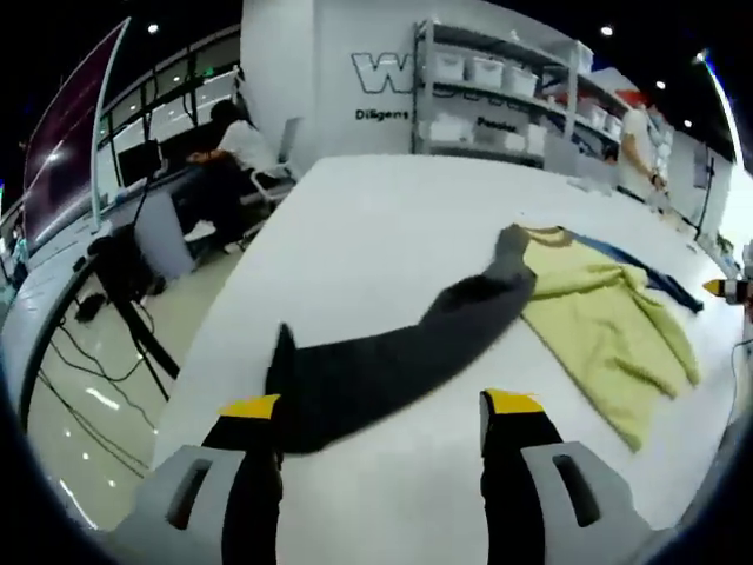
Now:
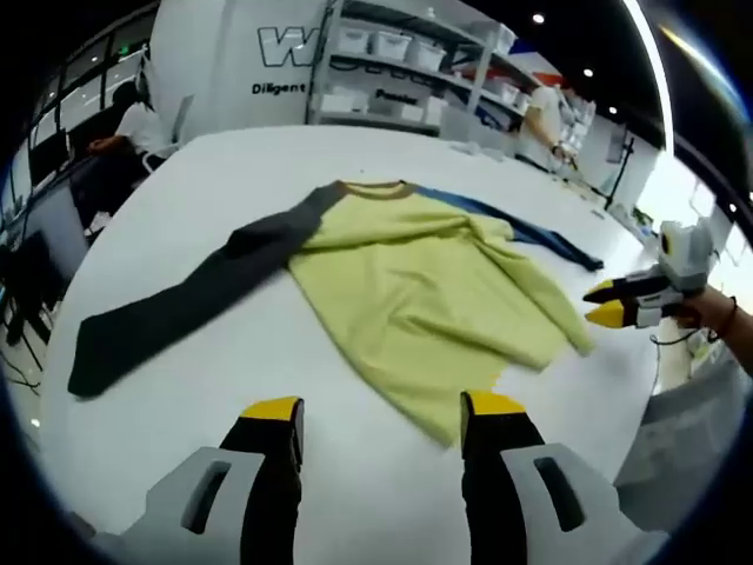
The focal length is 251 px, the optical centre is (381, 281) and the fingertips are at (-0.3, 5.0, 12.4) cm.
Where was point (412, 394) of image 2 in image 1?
[619, 416]
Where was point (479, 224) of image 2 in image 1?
[630, 274]
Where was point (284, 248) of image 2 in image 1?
[522, 297]
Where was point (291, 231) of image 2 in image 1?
[522, 281]
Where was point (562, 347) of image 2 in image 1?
[683, 380]
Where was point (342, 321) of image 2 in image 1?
[577, 362]
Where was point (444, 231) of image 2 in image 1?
[610, 281]
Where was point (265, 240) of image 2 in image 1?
[501, 287]
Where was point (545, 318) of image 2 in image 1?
[673, 355]
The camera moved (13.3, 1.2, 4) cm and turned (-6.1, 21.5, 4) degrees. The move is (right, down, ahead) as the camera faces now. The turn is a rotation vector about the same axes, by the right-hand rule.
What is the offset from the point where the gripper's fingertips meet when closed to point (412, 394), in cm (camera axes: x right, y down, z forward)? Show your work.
Same point in image 1: (619, 416)
Lens distortion: too large to triangulate
Depth by eye ~ 15.2 cm
Right of the camera ~ 2.0 cm
Down from the camera ~ 7.4 cm
From the fingertips = (right, down, depth) - fingertips = (2.0, 7.4, 15.2) - (-0.3, 5.0, 12.4) = (2.3, 2.4, 2.8) cm
Between the fingers? no
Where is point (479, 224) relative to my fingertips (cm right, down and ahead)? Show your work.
Same point in image 1: (630, 274)
Lens distortion: too large to triangulate
Depth by eye ~ 30.6 cm
Right of the camera ~ 12.8 cm
Down from the camera ~ -7.6 cm
From the fingertips = (right, down, depth) - fingertips = (12.8, -7.6, 30.6) - (-0.3, 5.0, 12.4) = (13.1, -12.6, 18.2) cm
Between the fingers? no
